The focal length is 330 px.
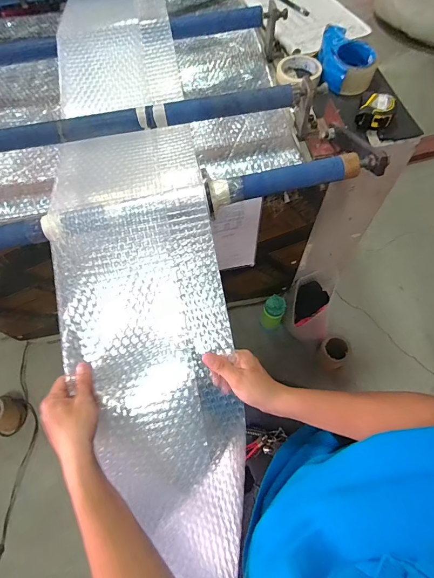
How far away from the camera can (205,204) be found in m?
0.475

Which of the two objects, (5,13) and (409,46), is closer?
(5,13)

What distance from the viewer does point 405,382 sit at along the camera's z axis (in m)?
1.194

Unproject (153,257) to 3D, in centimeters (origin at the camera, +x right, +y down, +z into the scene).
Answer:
(-9.1, -4.5, 47.0)

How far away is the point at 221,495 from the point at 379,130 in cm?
70.3

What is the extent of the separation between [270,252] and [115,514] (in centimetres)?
67.6

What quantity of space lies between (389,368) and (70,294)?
117.5cm

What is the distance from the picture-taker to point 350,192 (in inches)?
29.25

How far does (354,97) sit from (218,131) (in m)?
0.287

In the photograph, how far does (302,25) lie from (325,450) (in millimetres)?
923

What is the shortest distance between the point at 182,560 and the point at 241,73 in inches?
35.88

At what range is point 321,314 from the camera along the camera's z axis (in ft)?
3.796

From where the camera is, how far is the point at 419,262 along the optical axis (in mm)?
1319

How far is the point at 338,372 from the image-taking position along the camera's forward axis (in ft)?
3.812

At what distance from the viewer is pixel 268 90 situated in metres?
0.568

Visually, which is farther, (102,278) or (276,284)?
(276,284)

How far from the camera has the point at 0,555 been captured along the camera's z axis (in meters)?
1.010

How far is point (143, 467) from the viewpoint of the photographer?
1.438 feet

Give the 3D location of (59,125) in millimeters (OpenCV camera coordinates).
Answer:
(-267, -277, 555)

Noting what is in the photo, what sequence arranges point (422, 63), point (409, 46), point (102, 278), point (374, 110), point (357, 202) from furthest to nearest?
point (409, 46)
point (422, 63)
point (357, 202)
point (374, 110)
point (102, 278)

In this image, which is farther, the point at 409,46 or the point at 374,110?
the point at 409,46

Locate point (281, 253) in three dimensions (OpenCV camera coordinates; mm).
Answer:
(177, -97, 899)

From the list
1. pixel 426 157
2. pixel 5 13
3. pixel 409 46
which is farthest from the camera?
pixel 409 46
